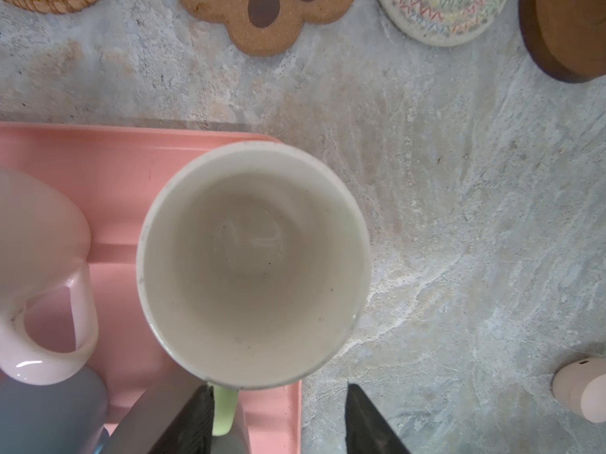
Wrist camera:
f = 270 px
Relative to the spot at 176,194, how far back does the spot at 177,116 sit?
1) 0.042 m
2) 0.091 m
Answer: 2) 0.091 m
Relative to the spot at 154,42, how far back does the spot at 366,364 sit?
1) 0.078 m
2) 0.049 m
Answer: 2) 0.049 m
Relative to the spot at 35,80, how far back does the spot at 559,92 sit?
1) 0.150 m
2) 0.086 m
Answer: 2) 0.086 m
What depth would a depth sensor at the camera report for the spot at 577,359?
1) 0.271 m
2) 0.140 m
3) 0.523 m
4) 1.011 m
Answer: 1) 0.271 m
Next, the distance between the spot at 177,116 and the spot at 366,364.
1) 0.326 m
2) 0.232 m
Answer: 2) 0.232 m
How far is the spot at 35,80 away from the spot at 176,194?
1) 0.573 m
2) 0.167 m
3) 1.063 m
4) 0.309 m
Answer: 2) 0.167 m
